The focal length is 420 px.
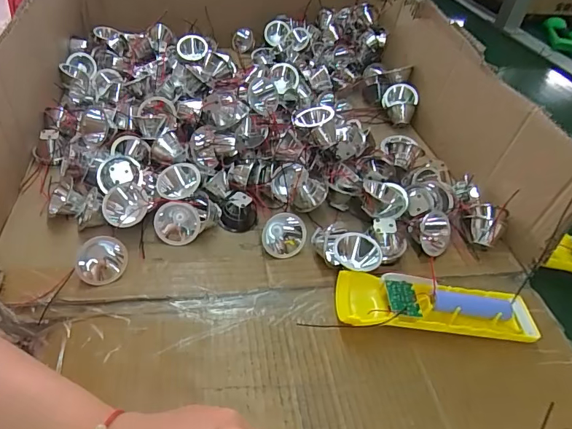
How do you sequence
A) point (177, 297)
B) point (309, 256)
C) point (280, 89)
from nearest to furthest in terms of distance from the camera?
point (177, 297) < point (309, 256) < point (280, 89)

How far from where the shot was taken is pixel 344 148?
0.467 metres

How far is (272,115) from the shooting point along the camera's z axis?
1.550ft

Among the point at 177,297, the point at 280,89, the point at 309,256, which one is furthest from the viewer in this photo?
the point at 280,89

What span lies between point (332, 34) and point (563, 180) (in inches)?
14.90

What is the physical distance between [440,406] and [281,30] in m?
0.546

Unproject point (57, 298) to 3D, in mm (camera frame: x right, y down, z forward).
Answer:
(-193, 71, 341)

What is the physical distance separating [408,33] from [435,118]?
123 mm

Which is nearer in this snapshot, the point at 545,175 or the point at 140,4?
the point at 545,175

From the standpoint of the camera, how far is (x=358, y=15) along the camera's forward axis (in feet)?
2.054

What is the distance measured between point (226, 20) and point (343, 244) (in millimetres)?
455

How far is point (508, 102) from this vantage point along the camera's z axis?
43.1cm

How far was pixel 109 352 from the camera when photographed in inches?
13.08

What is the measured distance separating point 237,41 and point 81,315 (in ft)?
1.739

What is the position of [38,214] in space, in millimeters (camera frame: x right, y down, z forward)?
(-244, 0, 392)

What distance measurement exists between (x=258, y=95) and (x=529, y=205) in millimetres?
287

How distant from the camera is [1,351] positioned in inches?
9.58

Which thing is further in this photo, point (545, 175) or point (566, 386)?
point (545, 175)

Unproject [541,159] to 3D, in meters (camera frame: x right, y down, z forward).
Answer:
(0.222, -0.050, 0.400)

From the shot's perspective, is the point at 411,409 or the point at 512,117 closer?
the point at 411,409

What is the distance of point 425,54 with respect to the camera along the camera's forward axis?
54.8cm

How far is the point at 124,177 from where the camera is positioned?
15.19 inches

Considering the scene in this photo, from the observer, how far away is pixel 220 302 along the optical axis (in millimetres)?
373
